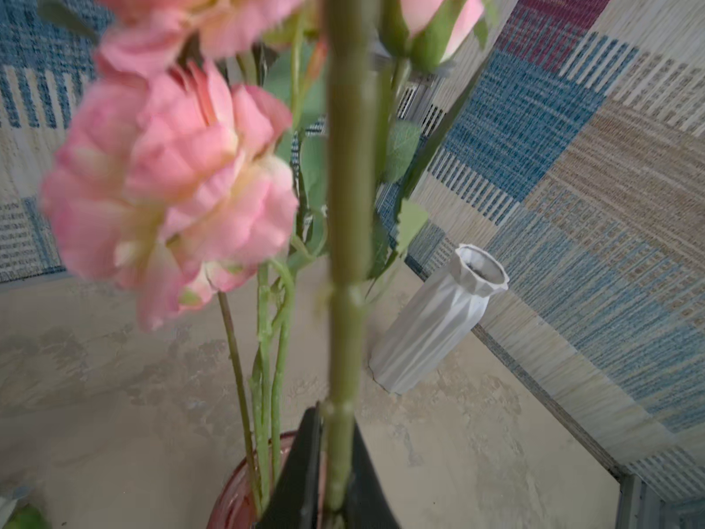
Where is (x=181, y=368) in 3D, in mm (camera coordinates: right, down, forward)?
(-226, 128, 378)

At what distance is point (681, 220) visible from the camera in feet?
1.530

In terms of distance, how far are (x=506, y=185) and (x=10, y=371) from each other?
0.797 meters

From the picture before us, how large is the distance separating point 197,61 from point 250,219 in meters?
0.037

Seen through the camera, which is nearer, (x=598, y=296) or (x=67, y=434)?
(x=67, y=434)

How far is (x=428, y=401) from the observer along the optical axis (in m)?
0.502

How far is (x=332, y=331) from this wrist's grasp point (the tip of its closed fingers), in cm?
4.7

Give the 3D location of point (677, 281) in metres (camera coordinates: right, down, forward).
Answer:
(0.484, 0.022, 0.484)

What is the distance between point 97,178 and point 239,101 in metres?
0.036

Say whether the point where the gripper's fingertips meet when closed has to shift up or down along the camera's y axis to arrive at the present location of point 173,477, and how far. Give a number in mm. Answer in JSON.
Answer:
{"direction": "down", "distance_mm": 162}

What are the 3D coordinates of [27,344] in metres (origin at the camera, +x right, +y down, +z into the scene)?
(-0.385, 0.090, 0.324)

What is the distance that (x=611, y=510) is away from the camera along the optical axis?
0.510 metres

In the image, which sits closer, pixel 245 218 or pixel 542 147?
pixel 245 218

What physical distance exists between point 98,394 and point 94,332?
0.082 meters

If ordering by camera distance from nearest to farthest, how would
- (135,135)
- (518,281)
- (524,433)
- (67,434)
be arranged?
(135,135) → (67,434) → (524,433) → (518,281)

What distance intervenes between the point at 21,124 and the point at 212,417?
0.379m

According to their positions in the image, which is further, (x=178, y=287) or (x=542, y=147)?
(x=542, y=147)

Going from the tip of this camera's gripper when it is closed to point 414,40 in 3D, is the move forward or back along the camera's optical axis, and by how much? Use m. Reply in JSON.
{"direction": "forward", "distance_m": 0.025}

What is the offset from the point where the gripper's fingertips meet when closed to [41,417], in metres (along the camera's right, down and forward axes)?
(-0.317, 0.102, 0.194)

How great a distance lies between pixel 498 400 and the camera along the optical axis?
0.568 m

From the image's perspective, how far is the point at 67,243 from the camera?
0.209ft

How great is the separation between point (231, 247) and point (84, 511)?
366 millimetres

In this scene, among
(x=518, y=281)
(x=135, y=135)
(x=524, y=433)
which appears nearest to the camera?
(x=135, y=135)

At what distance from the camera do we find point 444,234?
73.5 centimetres

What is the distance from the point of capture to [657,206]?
1.569ft

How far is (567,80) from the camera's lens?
51.3 centimetres

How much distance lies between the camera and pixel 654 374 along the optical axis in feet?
1.733
